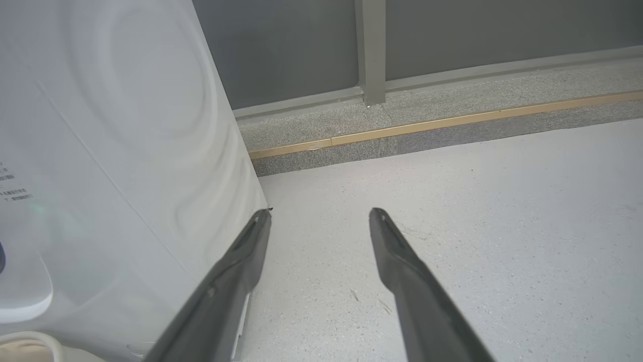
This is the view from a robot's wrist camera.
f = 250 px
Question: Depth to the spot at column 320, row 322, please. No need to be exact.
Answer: The depth is 50 cm.

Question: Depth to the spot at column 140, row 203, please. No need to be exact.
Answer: The depth is 29 cm.

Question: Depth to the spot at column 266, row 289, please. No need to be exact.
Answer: The depth is 58 cm.

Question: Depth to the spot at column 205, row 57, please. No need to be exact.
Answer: The depth is 49 cm.

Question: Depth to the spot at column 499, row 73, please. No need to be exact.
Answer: The depth is 103 cm.

